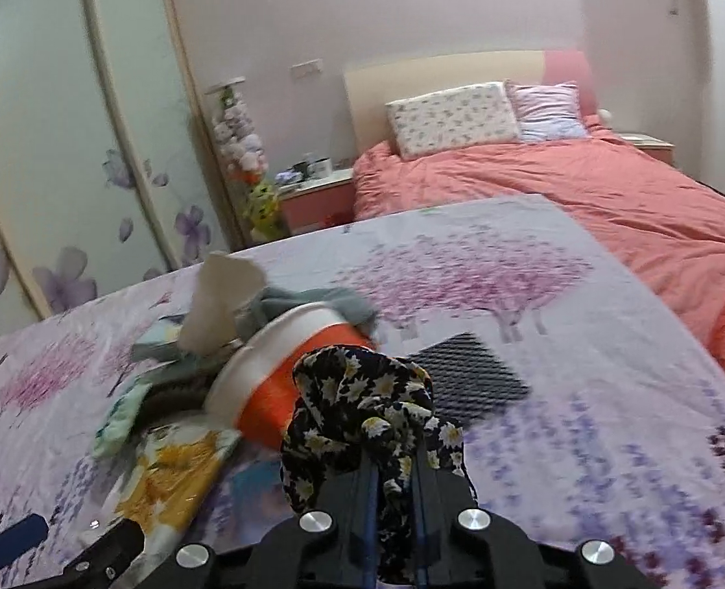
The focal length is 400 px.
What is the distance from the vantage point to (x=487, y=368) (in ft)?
0.817

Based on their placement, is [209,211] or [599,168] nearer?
[599,168]

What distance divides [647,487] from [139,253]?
1.721 metres

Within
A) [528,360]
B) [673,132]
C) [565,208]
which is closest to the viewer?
[528,360]

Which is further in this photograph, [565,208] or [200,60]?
[200,60]

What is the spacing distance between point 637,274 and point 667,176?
0.947 metres

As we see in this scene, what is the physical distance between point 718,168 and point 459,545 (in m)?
3.335

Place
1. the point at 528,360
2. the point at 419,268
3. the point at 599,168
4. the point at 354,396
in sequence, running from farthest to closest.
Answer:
the point at 599,168, the point at 419,268, the point at 528,360, the point at 354,396

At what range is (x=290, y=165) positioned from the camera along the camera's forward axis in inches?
91.16

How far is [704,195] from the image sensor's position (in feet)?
3.387

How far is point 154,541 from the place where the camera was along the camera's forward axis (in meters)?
0.161

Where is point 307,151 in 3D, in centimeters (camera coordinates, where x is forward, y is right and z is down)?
(227.8, -33.8, -85.8)

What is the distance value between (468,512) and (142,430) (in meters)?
0.279

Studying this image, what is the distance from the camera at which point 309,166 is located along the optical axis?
7.208 ft

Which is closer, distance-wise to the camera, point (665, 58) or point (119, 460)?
point (119, 460)

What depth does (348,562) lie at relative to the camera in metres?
0.060

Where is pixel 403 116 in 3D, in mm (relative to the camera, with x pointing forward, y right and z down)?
(1955, 197, -942)

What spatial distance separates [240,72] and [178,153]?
646 mm

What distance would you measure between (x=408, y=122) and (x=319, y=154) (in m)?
0.597

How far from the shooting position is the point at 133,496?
0.203m

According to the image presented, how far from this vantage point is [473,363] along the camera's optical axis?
25.8 cm

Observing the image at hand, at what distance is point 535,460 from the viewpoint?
180 millimetres

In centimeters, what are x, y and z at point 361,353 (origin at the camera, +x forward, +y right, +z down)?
(13.0, 0.0, 1.9)
